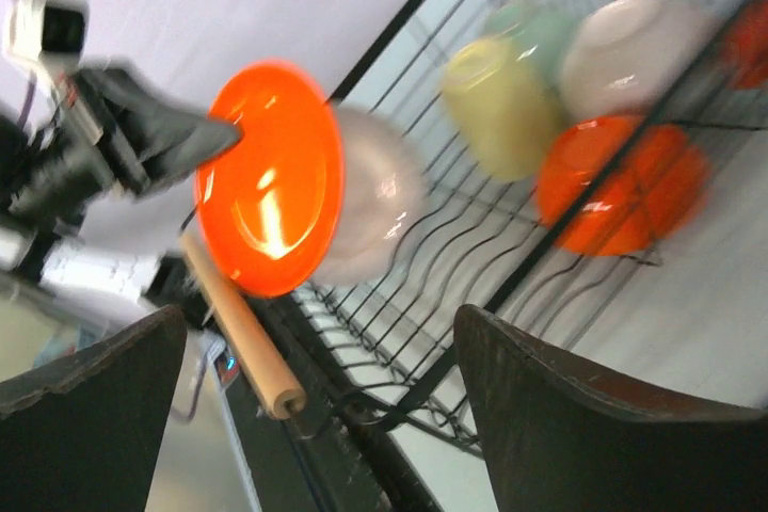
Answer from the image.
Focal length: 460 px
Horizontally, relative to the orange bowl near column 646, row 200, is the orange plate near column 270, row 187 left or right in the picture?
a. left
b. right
a
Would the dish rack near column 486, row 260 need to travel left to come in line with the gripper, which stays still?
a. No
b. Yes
b
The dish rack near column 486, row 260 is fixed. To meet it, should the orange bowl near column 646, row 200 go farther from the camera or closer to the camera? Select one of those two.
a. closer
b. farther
b
